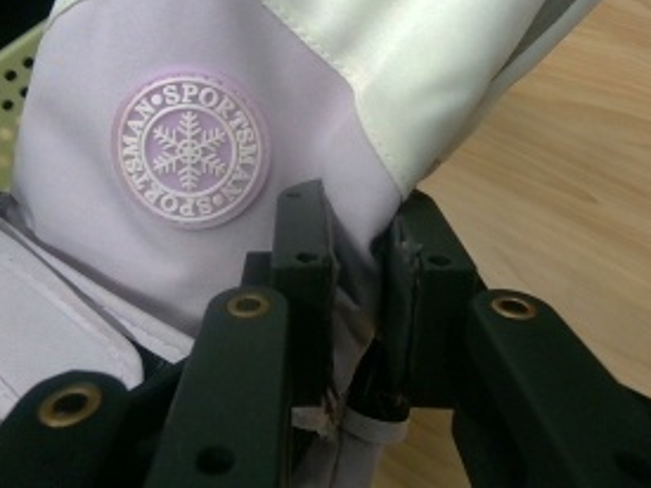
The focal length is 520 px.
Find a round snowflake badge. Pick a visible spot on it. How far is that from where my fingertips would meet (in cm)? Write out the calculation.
Where the fingertips would meet: at (340, 233), depth ≈ 11.2 cm
Round snowflake badge: at (190, 150), depth ≈ 9.5 cm
Ahead = object depth - fingertip depth = 9.5 - 11.2 = -1.7 cm
Right of the fingertips ≈ -2.9 cm
Down from the fingertips ≈ -1.6 cm
Straight-line distance = sqrt(ahead^2 + right^2 + down^2) = sqrt((-1.7)^2 + (-2.9)^2 + (-1.6)^2) = 3.7 cm
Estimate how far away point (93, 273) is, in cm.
10.3
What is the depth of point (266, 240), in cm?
10.2
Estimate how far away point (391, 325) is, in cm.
8.8
